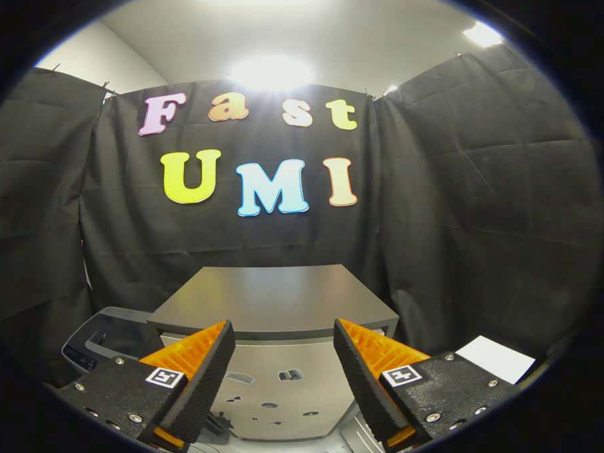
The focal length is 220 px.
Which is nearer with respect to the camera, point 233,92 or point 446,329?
point 446,329

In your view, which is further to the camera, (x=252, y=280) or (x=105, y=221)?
(x=105, y=221)

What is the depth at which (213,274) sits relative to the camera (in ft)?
1.573

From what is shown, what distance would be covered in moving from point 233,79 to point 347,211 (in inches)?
45.85

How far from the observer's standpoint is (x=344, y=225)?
1121 mm

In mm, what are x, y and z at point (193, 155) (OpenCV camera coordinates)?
(-561, -434, 997)

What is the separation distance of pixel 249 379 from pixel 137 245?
964 mm

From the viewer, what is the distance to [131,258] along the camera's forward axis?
849mm

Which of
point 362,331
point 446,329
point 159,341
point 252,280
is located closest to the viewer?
point 362,331

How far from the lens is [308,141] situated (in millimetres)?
1100

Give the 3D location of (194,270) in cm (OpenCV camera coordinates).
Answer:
(-53.2, 25.2, 98.4)

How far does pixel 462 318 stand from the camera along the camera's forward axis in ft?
2.165

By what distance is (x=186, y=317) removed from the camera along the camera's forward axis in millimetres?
276

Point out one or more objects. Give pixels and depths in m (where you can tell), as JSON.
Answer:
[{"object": "flat white sheet", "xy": [496, 359]}, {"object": "grey box-shaped washing machine", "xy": [282, 384], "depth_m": 0.291}, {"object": "dark bluish-grey rounded plastic basket", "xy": [105, 337]}]

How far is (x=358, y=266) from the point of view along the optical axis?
44.78 inches

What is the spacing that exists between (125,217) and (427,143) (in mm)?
1523

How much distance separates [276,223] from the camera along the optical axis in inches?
42.38

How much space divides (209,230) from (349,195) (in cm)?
74.2
